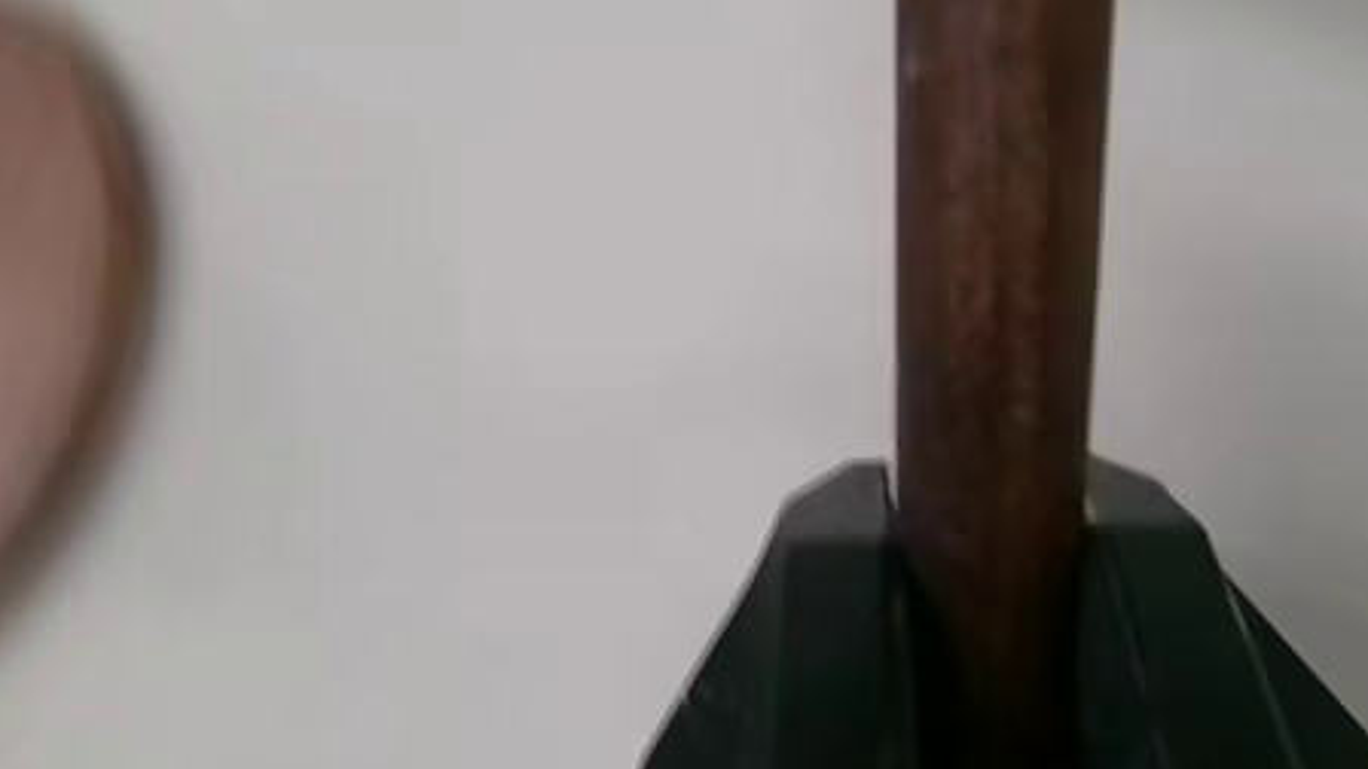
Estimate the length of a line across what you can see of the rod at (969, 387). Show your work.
Physical span ~ 1.2 cm
Endpoints: (896, 387), (1088, 387)
Span in the image = 1088 - 896 = 192 px
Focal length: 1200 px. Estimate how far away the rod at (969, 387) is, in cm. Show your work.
Depth = focal length * physical span / span in the image = 1200 * 1.2 / 192 = 7.5 cm
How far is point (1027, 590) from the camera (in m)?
0.07
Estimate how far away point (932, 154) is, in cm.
7.0
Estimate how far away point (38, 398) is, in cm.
19.3
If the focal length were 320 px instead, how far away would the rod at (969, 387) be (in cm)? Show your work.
Depth = focal length * physical span / span in the image = 320 * 1.2 / 192 = 2.0 cm
